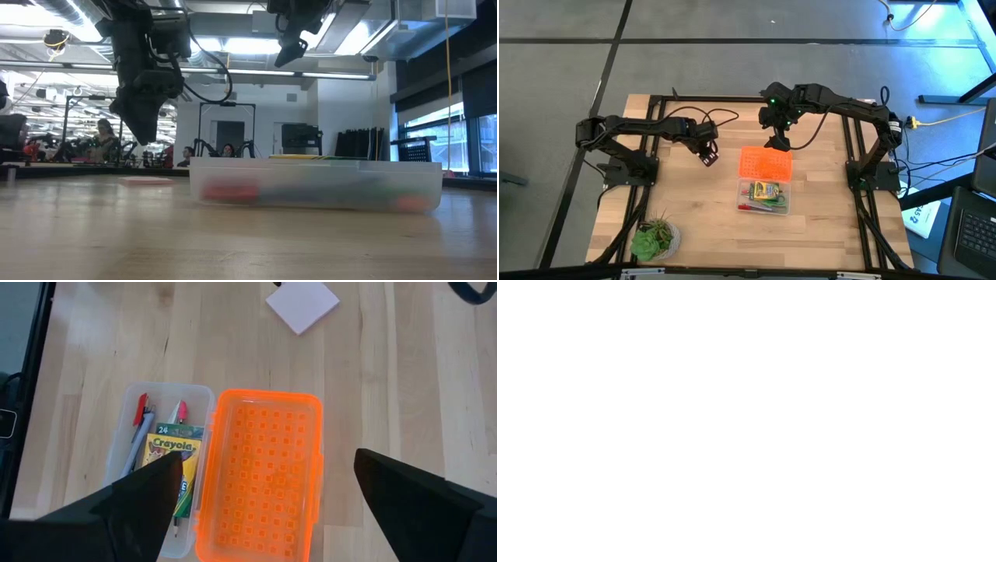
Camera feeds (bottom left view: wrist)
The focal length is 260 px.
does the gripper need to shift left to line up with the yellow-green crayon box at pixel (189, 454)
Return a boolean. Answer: true
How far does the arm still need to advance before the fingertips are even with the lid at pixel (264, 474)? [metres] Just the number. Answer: 0.193
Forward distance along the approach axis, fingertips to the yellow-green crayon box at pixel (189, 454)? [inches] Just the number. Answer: 7.6
